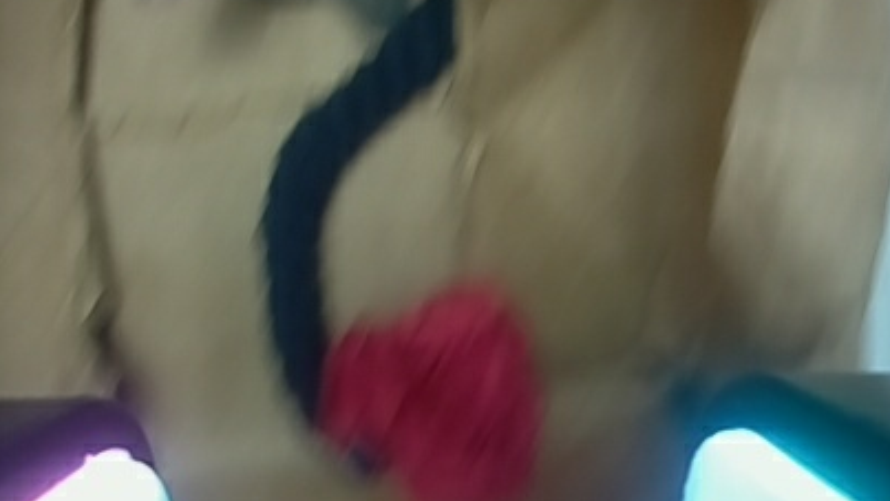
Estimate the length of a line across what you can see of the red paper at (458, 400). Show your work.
Real size ≈ 5.6 cm
Endpoints: (321, 400), (539, 400)
Size in the image = 539 − 321 = 218 px
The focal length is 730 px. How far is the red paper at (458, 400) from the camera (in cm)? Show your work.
Depth = focal length × real size / size in the image = 730 × 5.6 / 218 = 18.8 cm
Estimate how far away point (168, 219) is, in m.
0.202
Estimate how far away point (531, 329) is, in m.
0.214
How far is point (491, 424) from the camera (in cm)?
17.7
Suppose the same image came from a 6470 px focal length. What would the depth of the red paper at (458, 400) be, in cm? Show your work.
Depth = focal length × real size / size in the image = 6470 × 5.6 / 218 = 166.2 cm
